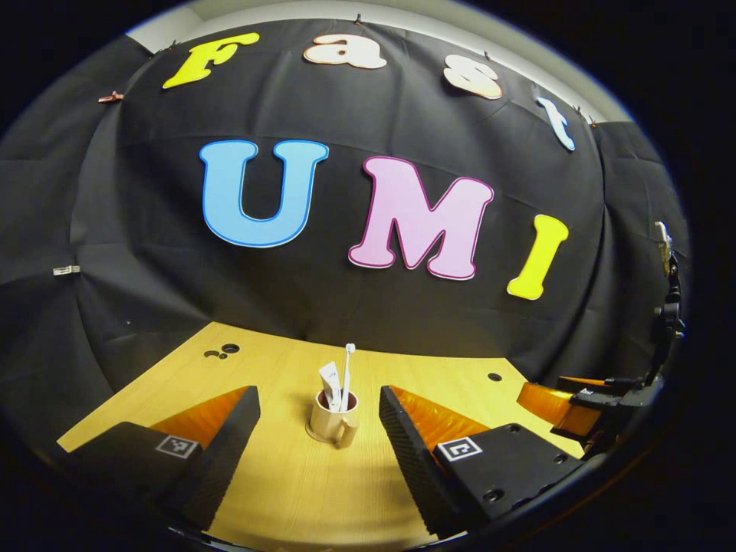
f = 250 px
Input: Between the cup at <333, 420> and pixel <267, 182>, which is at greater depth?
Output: pixel <267, 182>
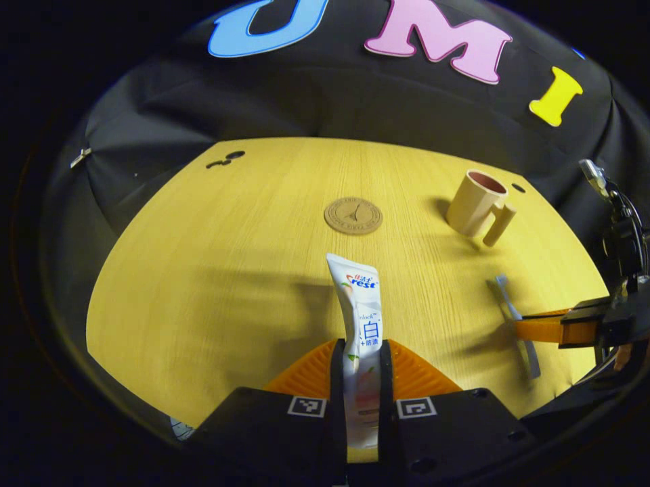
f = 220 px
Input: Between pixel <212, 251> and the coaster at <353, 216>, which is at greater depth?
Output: the coaster at <353, 216>
